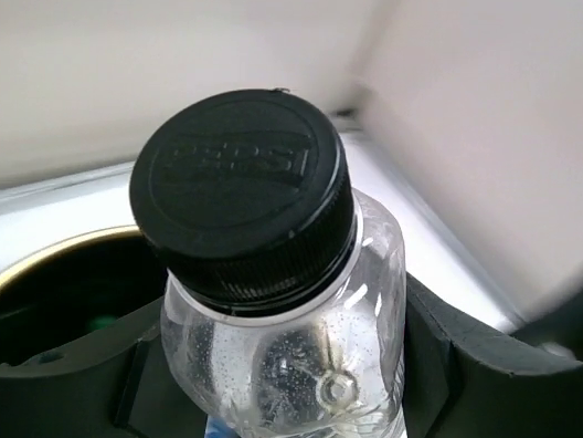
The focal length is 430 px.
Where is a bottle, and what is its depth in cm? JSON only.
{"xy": [283, 323], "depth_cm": 8.1}
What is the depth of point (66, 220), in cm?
54.1
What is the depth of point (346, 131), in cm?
91.8
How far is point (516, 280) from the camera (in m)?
0.814
